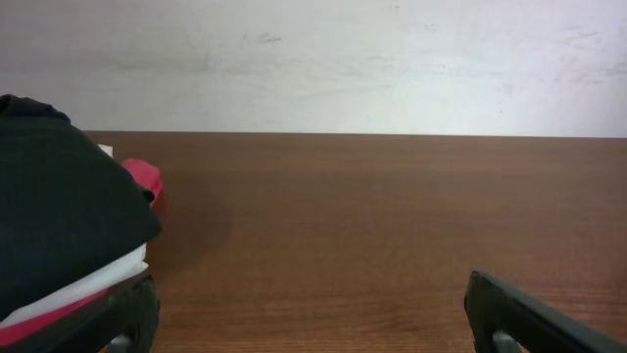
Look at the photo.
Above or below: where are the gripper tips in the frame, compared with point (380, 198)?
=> In the frame, the gripper tips are below point (380, 198).
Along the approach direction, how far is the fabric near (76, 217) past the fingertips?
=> Approximately 4.9 inches.
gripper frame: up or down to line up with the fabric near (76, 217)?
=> Shift down.
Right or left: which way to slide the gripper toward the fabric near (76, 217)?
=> Hmm, left.
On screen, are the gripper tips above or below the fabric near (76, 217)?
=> The gripper tips appear below the fabric near (76, 217) in the picture.
